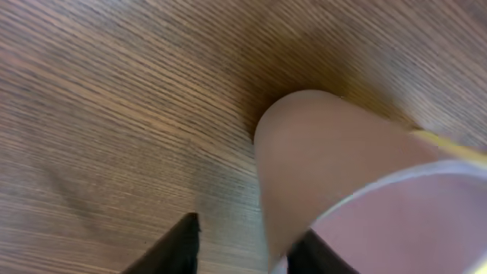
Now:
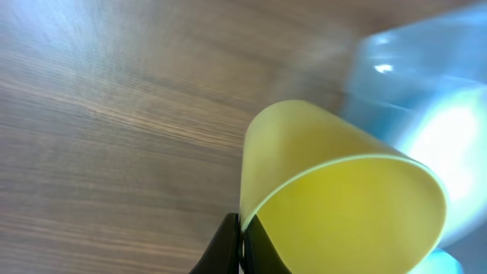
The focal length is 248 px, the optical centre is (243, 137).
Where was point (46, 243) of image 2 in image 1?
out of view
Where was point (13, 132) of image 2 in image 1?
[67, 156]
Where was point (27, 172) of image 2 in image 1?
[78, 211]
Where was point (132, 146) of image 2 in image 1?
[239, 198]
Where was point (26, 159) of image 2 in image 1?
[80, 195]
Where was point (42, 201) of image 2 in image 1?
[93, 246]
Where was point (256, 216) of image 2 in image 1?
on the gripper
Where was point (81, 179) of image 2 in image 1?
[155, 228]
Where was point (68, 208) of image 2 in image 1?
[127, 257]
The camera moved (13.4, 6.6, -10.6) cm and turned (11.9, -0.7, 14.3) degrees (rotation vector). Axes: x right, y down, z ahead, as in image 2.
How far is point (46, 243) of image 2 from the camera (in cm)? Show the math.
Match in image 1: out of view, so can't triangulate
Depth ≈ 26.9 cm
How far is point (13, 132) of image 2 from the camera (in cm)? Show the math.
Match in image 1: (67, 156)
Lens distortion: small
Corrected for the turn = (67, 156) rotated by (-11.9, 0.7, -14.3) degrees = (79, 254)
Shift in y = 254 - 132 = 122 px
Pixels from centre = 254 - 137 = 117 px
Depth = (focal length * move down - pixels from centre * move ahead) / shift = (248 * 6.6 - 117 * (-10.6)) / 122 = (1636.8 - (-1240.2)) / 122 = 2877 / 122 = 23.6 cm
